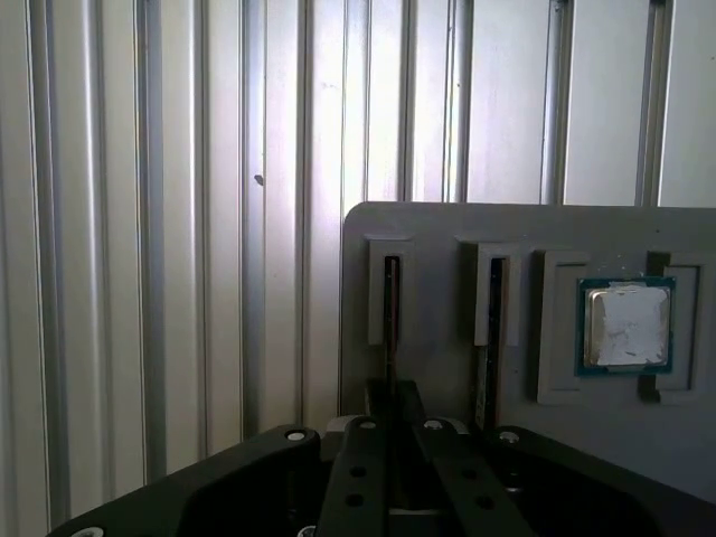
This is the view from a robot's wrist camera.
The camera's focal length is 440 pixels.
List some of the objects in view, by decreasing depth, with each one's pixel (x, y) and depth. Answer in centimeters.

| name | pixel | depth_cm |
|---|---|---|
| gray plastic tray | [662, 429] | 17.6 |
| green CPU chip | [624, 326] | 15.9 |

